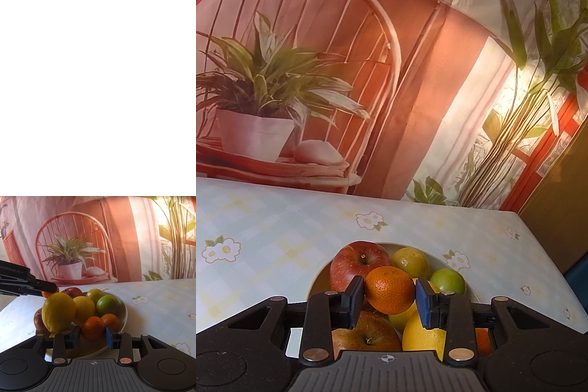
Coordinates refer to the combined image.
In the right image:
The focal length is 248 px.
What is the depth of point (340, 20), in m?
0.255
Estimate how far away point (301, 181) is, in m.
0.438
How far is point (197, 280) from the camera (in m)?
0.185
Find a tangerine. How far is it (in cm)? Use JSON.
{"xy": [389, 290], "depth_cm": 13.7}
